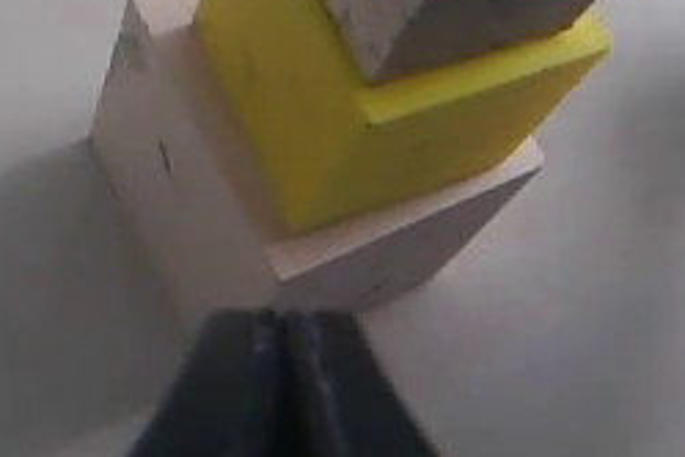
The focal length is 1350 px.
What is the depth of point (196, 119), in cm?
31.8
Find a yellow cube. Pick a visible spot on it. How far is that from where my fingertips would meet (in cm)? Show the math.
Where the fingertips would meet: at (297, 412), depth ≈ 12.0 cm
Yellow cube: at (348, 147), depth ≈ 26.9 cm
Forward = object depth − fingertip depth = 26.9 − 12.0 = 14.9 cm
Right of the fingertips ≈ 1.2 cm
Down from the fingertips ≈ -1.3 cm
Straight-line distance = √(forward² + right² + down²) = √(14.9² + 1.2² + (-1.3)²) = 15.0 cm
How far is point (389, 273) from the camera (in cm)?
35.9
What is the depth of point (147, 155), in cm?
35.8
